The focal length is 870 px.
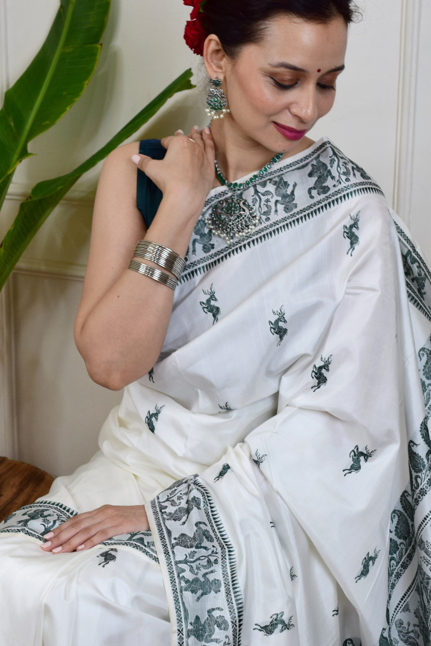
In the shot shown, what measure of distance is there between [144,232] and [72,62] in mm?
649

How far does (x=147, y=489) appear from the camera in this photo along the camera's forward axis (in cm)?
162

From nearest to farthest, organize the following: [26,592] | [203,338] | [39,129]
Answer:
[26,592] < [203,338] < [39,129]

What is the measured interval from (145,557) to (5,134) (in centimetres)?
118

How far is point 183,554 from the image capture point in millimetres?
1349

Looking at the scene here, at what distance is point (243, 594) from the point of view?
1.36 m

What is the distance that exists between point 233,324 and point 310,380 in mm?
171

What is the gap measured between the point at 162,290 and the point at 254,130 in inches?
13.5

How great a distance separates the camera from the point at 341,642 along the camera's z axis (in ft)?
5.30

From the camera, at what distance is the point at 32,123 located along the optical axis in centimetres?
212

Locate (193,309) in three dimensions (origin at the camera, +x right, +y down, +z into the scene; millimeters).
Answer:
(-40, -24, 1646)

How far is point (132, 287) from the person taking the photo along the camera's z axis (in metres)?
1.52

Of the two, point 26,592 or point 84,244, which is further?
point 84,244

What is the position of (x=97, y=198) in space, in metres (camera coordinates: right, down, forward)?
(-0.22, -0.23, 1.69)

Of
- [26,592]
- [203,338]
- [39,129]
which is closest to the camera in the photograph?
[26,592]

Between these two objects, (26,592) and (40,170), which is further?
(40,170)

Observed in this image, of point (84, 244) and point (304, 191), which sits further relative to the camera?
point (84, 244)

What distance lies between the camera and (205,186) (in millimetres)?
1619

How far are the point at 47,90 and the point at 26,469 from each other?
1.00 meters

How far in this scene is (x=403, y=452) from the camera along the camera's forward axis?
5.27ft

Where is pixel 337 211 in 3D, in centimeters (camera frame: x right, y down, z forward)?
(22, -20, 161)

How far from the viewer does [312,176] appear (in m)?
1.64

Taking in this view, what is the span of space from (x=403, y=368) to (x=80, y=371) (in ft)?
3.73
